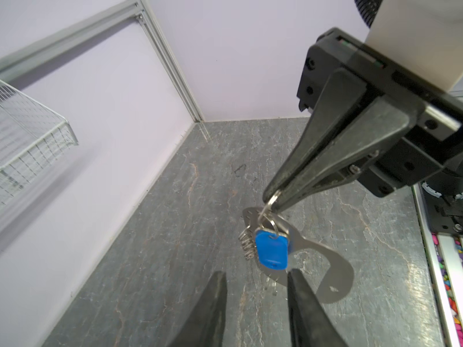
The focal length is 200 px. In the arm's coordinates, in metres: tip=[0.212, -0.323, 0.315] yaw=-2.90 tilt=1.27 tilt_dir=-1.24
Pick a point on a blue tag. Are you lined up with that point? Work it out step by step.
Blue tag: pixel (271, 245)
Where the gripper would land, going straight down: below the picture
Offset right in the picture ~ 0.011 m
Offset up in the picture ~ 0.019 m
Picture right, in the arm's axes = (cos(yaw), sin(yaw)) = (cos(-2.90), sin(-2.90)) = (-0.971, -0.239)
Picture up, in the arm's axes = (-sin(yaw), cos(yaw)) = (0.239, -0.971)
Move = offset right * picture right + offset up * picture up = 0.011 * (-0.971, -0.239) + 0.019 * (0.239, -0.971) = (-0.006, -0.021) m
Target = tip + move = (0.212, -0.323) + (-0.006, -0.021) = (0.206, -0.344) m
Distance to move = sqrt((-0.006)**2 + (-0.021)**2) = 0.022 m
Lined up (within 0.02 m)? 0.022 >= 0.02, so no
